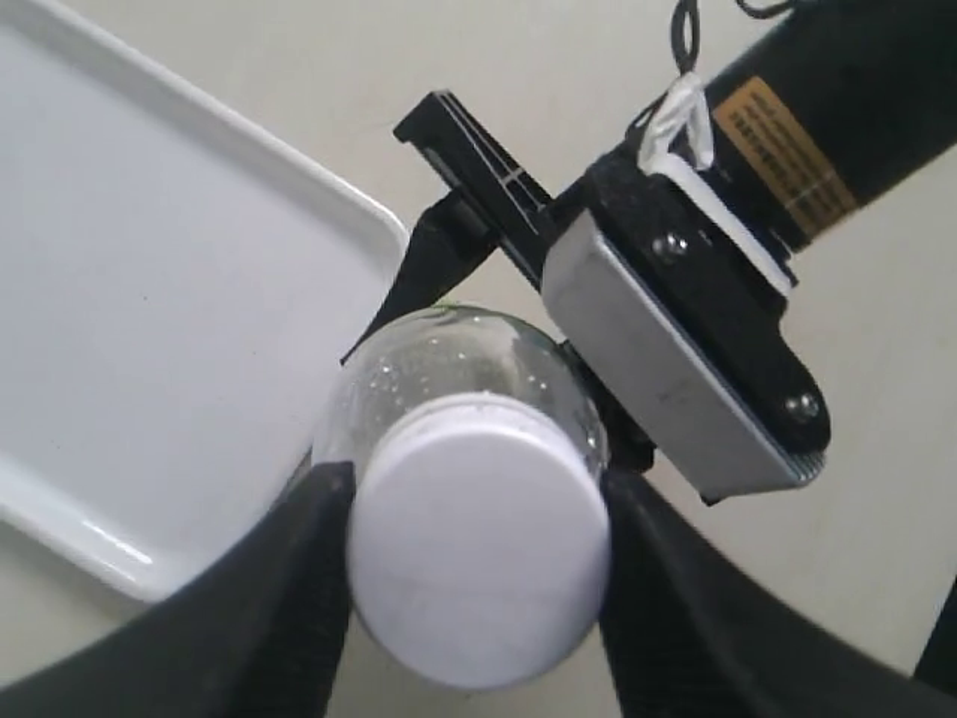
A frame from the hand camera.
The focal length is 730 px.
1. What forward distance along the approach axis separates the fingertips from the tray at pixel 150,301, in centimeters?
20.9 cm ahead.
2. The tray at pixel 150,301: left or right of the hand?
That's left.
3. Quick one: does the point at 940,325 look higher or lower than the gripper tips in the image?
In the image, the point at 940,325 appears higher than the gripper tips.
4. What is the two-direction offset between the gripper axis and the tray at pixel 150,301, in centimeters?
Shift 14.5 cm to the left and 3.3 cm down.
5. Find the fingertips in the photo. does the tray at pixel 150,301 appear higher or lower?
In the photo, the tray at pixel 150,301 appears higher than the fingertips.
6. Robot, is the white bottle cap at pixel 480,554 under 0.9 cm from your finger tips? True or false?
False.
